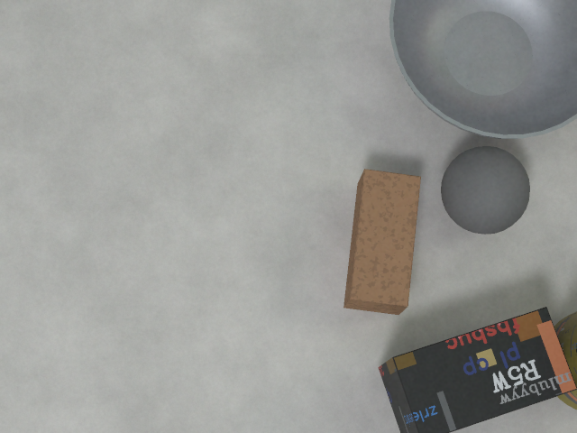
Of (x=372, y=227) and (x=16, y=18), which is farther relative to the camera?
(x=16, y=18)

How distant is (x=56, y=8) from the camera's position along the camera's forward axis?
945mm

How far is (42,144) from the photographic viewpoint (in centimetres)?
92.0

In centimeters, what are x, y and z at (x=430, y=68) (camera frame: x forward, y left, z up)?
(94.3, -11.3, 11.8)

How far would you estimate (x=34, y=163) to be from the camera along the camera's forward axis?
916mm

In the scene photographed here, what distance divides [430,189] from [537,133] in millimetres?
97

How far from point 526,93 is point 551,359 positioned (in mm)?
230

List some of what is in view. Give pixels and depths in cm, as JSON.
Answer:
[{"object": "box", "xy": [382, 242], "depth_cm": 87.0}]

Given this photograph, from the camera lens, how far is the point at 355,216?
90.3cm

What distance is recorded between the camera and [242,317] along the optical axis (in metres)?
0.899

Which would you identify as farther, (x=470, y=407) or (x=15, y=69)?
(x=15, y=69)

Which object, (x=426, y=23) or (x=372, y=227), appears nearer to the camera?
(x=372, y=227)

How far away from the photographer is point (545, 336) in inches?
32.74

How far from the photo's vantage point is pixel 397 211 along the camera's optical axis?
87.6 centimetres

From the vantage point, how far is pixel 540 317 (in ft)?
2.738

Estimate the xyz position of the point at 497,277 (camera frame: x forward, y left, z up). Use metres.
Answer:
(0.918, -0.161, -0.047)

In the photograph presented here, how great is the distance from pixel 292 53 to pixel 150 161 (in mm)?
144

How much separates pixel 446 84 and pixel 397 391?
0.833 feet
